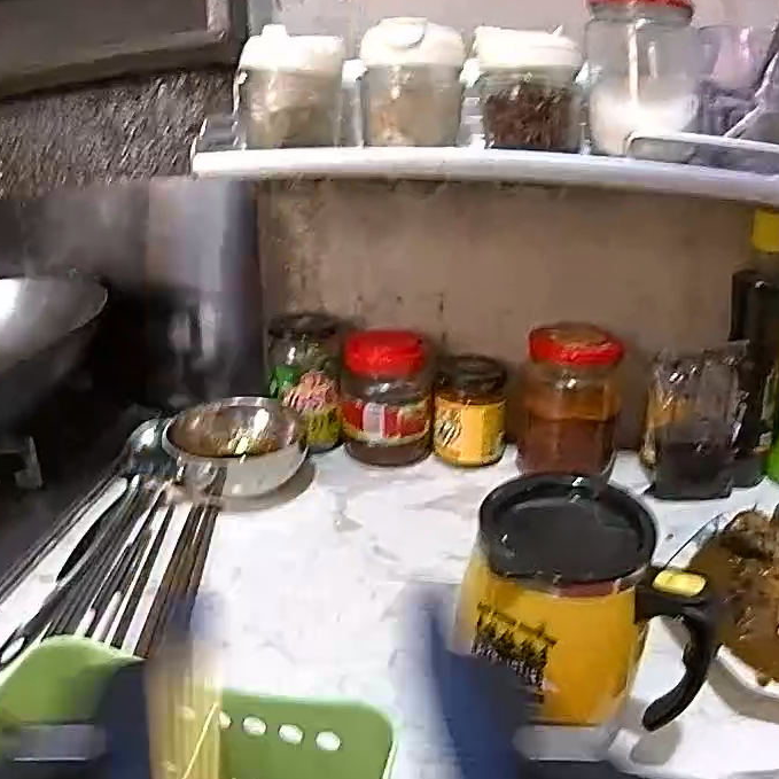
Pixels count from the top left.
Prompt: Seen through the back of a slide of this image, which side holds the yellow lidded mug, left or right?
A) right B) left
Response: B

Prompt: What sign is the small steel bowl located at (240, 439)'s horizontal offset from centre if leftward counts as positive, negative or positive?
A) positive B) negative
Response: A

